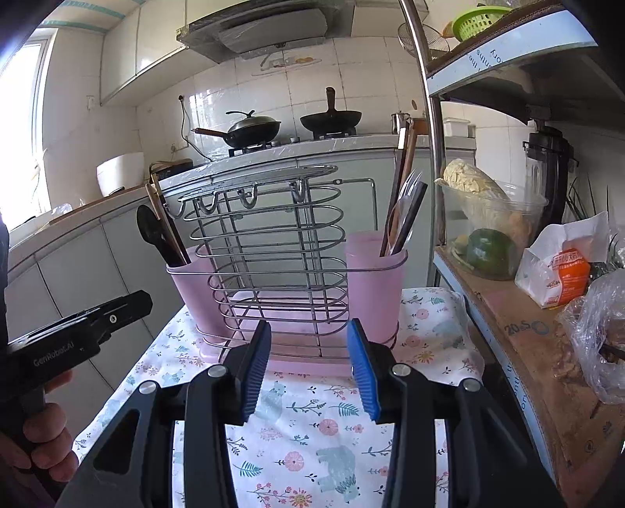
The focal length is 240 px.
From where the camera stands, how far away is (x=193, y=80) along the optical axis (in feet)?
3.772

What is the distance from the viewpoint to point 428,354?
0.264 meters

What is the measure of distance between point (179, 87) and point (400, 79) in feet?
4.930

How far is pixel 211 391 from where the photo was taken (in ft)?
0.216

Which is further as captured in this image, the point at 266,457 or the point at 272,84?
the point at 272,84

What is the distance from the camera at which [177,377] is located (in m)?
0.291

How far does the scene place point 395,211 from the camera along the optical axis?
212 millimetres

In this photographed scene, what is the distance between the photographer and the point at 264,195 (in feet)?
3.164

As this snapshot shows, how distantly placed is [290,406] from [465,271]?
0.376 metres

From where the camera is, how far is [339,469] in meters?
0.166

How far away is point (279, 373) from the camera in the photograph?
0.950 ft

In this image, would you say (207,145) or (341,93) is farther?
(207,145)

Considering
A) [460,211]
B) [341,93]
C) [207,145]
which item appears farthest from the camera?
[207,145]

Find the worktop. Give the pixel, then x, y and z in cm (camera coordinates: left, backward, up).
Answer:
[312,438], at (-0.1, -20.4, -18.0)

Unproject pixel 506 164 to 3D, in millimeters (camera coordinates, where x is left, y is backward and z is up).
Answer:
(-689, -583, 358)

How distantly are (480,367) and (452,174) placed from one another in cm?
36.1

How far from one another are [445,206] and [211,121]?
5.067 feet

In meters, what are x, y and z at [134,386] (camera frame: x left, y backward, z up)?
(0.275, -0.262, -0.187)
